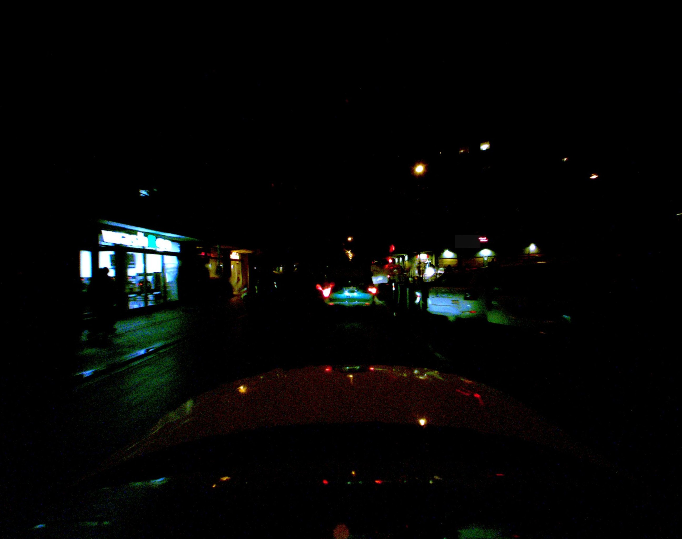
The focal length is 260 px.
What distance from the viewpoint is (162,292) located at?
10.9 m

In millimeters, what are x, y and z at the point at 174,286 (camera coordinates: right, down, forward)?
(-7960, 851, 11868)

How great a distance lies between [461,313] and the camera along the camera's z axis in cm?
616

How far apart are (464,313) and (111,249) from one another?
11.3m

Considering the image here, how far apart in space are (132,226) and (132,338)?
4.18 m

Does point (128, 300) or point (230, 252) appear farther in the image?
point (230, 252)

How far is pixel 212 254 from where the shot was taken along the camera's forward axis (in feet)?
48.2

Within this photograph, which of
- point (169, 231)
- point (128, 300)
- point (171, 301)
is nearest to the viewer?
point (128, 300)

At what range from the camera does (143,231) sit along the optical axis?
9.17m

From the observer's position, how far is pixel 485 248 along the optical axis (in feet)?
104

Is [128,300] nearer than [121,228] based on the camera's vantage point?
Yes

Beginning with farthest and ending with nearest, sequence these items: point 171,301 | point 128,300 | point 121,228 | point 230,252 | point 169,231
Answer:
point 230,252 > point 171,301 > point 169,231 > point 121,228 > point 128,300

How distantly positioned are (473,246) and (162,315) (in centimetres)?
3076

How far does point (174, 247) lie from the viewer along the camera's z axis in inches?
466

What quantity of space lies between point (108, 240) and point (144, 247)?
6.06ft

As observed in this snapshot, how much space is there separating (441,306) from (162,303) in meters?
10.9

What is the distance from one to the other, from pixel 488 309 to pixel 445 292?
2290 mm

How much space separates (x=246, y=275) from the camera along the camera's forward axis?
19.7 m

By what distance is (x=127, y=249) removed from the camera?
903 centimetres

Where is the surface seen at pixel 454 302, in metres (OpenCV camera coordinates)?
(2.71, 0.84, 6.35)

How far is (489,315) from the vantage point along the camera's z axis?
4250mm

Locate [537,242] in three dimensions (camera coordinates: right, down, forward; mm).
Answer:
(20924, -2736, 27817)

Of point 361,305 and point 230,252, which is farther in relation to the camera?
point 230,252
